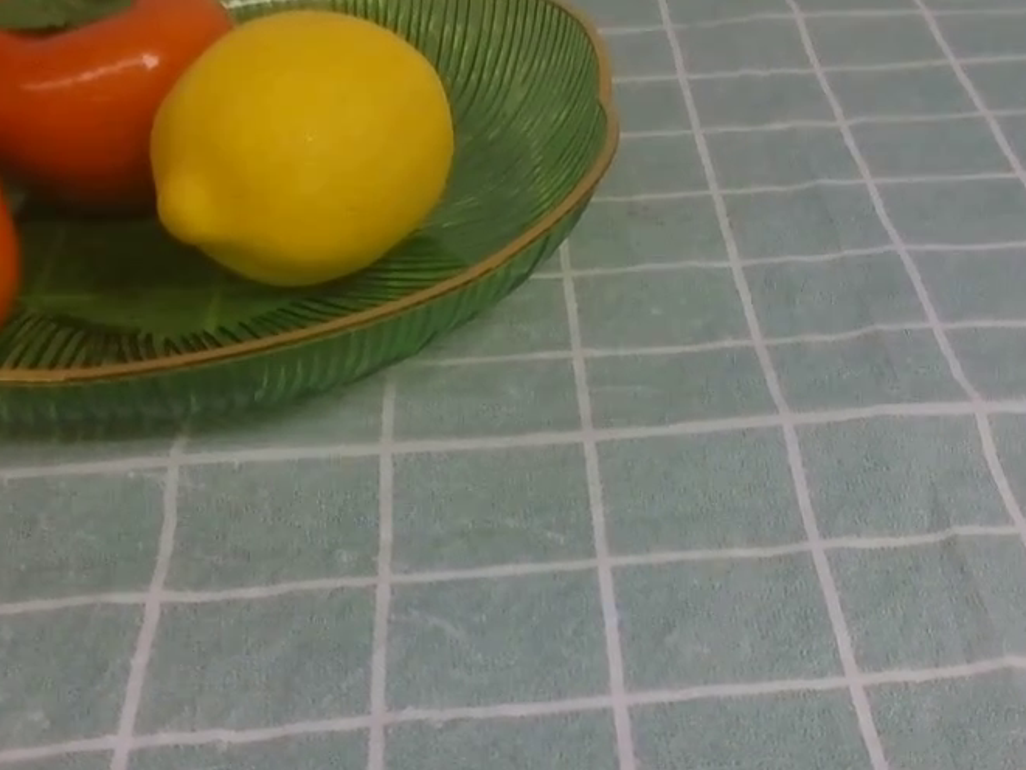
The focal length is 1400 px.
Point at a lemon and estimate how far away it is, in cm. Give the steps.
Position in the image: (306, 124)
Endpoints: (152, 148), (454, 148)
Size in the image = 454 − 152 = 302 px
Physical size ≈ 7.8 cm
Depth = focal length × physical size ÷ size in the image = 1400 × 7.8 ÷ 302 = 36.2 cm
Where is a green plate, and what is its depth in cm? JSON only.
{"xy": [126, 373], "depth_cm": 30.5}
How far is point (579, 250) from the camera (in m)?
0.408
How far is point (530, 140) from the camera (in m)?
0.437
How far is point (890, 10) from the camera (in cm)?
53.3
